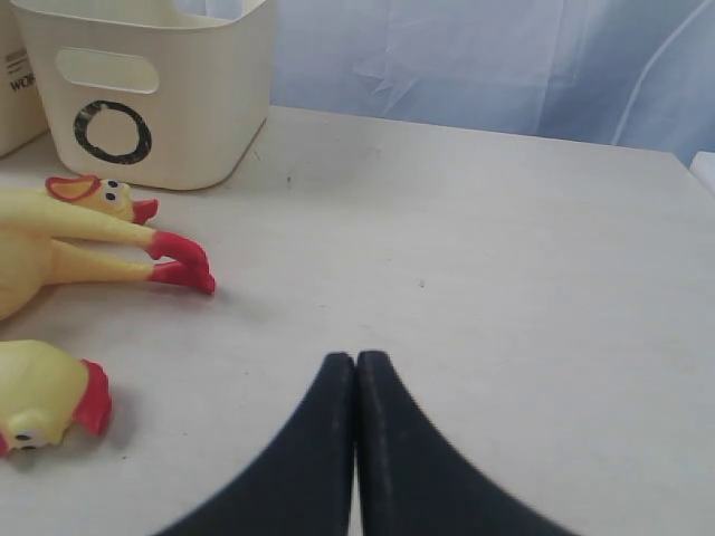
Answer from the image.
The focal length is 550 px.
(1) Could you work out how far sideways the hand has to go to line up with the small rubber chicken at pixel [50, 390] in centimetres? Just the number. Positive means right.
Solution: -14.8
(2) How far must the jaws travel forward to reach the level of the small rubber chicken at pixel [50, 390] in centimetres? Just the number.
Solution: 13.1
